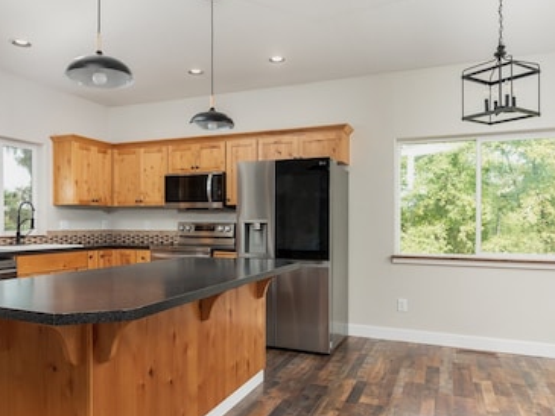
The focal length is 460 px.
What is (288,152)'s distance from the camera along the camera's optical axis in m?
5.10

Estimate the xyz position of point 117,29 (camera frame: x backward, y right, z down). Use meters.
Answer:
(-3.78, -1.32, -1.46)

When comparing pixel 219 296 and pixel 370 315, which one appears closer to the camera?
pixel 219 296

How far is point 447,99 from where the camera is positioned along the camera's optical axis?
16.1ft

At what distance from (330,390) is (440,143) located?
9.53 feet

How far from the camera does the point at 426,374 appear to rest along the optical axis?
386cm

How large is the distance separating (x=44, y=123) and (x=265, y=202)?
2.80 m

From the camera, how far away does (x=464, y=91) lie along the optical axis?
193 inches

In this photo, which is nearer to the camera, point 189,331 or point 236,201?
point 189,331

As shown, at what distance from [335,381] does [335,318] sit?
1.04 meters

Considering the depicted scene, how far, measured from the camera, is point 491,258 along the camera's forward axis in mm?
4724

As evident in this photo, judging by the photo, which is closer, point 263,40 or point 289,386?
point 289,386

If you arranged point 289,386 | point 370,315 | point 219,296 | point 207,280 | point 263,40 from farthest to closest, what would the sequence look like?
1. point 370,315
2. point 263,40
3. point 289,386
4. point 219,296
5. point 207,280

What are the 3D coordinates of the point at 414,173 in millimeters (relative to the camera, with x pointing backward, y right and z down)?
(-5118, 1427, -350)

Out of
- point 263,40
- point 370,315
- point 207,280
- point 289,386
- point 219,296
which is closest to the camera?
point 207,280

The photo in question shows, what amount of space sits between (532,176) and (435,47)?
5.20 feet

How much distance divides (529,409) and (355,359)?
1.43 meters

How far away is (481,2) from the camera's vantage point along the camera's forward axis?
11.6 ft

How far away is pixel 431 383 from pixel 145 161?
4.09 metres

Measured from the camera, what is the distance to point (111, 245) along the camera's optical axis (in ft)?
18.3

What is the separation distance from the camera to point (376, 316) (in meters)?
5.05

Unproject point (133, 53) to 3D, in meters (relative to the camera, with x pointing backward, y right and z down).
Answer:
(-4.31, -1.37, -1.44)

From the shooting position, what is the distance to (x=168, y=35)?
3.95 metres
